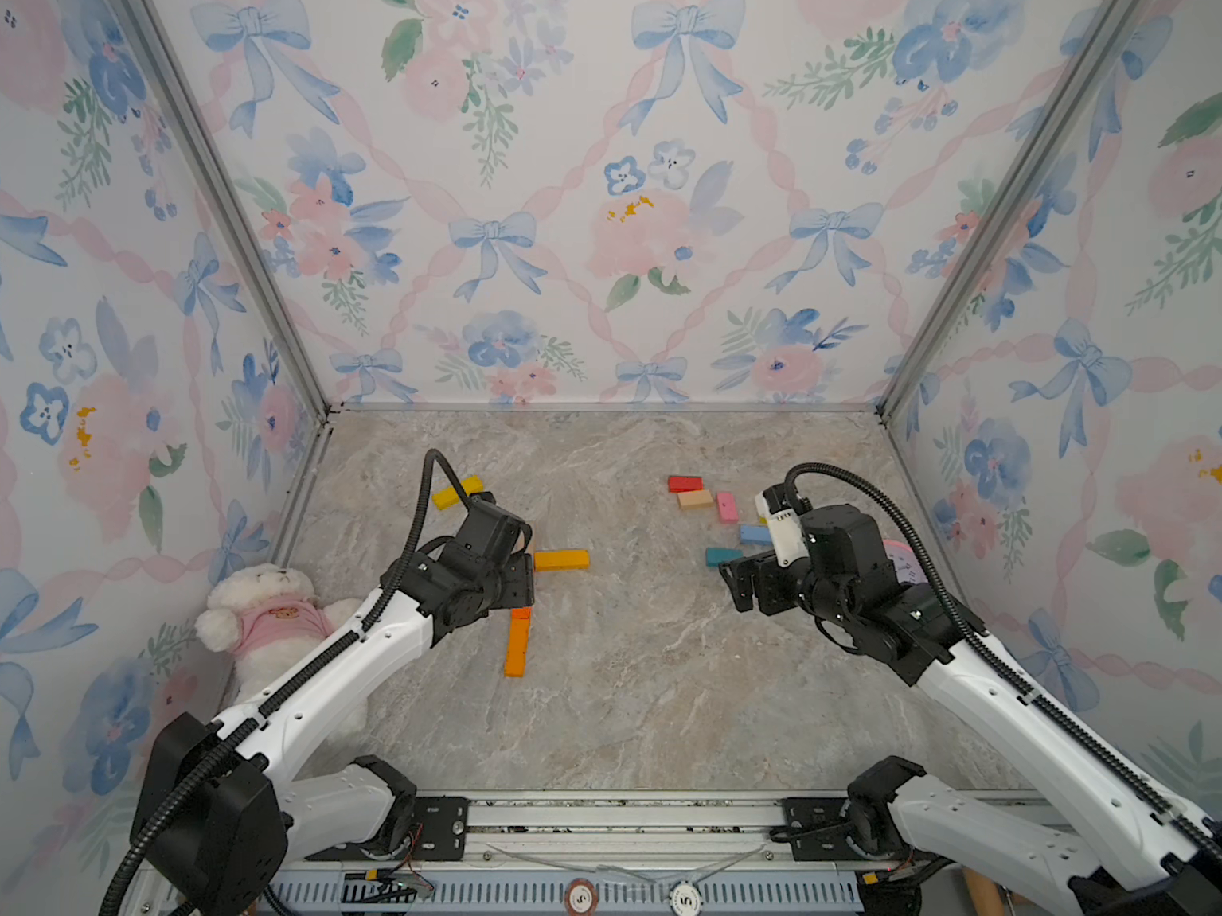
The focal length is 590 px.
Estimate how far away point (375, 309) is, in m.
1.09
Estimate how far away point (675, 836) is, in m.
0.76
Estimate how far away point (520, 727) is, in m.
0.84
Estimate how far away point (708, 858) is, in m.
0.74
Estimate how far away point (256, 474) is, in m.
1.04
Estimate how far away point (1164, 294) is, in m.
0.69
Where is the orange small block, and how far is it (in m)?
(517, 654), 0.896 m
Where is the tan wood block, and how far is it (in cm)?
(689, 499), 107.1 cm
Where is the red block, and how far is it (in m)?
(677, 483), 1.109 m
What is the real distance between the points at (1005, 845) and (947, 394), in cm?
78.8
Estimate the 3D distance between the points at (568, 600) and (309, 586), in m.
0.42
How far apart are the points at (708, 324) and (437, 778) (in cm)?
87.2
